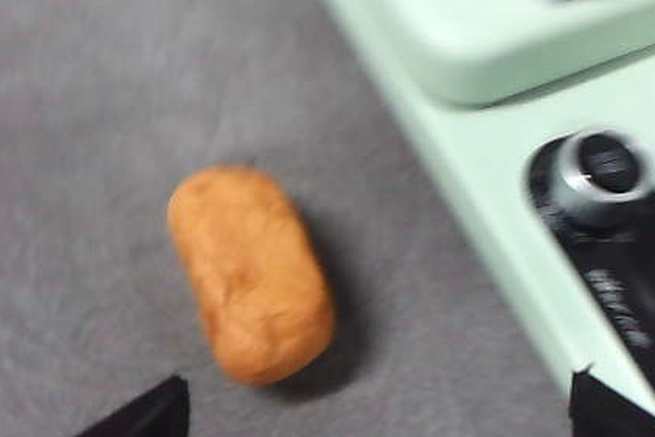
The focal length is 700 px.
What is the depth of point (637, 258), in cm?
25.4
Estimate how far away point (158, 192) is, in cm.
31.8
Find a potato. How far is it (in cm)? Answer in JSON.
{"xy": [239, 238], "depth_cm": 26.3}
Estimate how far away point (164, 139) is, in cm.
33.2
